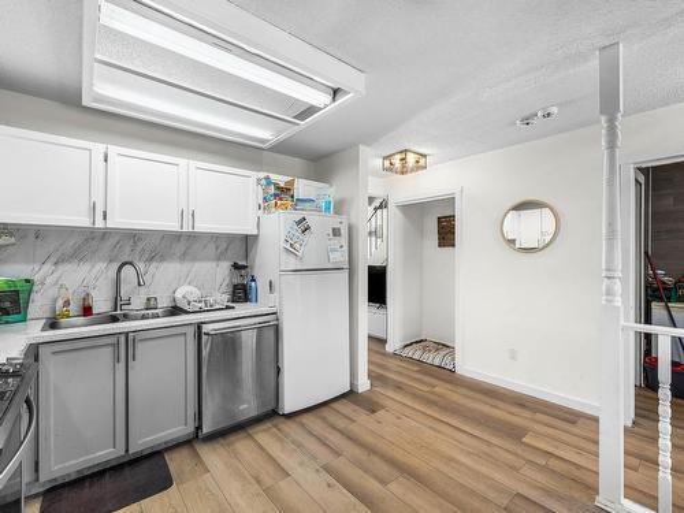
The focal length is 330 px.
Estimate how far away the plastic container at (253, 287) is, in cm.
293.8
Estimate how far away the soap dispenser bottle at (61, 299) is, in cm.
222.5
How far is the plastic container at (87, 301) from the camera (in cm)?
231.6
